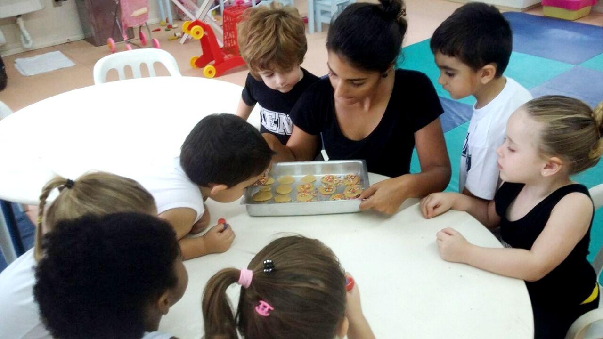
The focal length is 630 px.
- Quick one: depth of the woman's black t-shirt @ <387, 132> (m)? No need to be exact. Digits only.
= 1.7
- What's the depth to the red plastic toy (m)? No need to be exact. Digits only.
= 3.9
- Tell me if the white towel is nearer to the camera than 1.8 metres.
= No
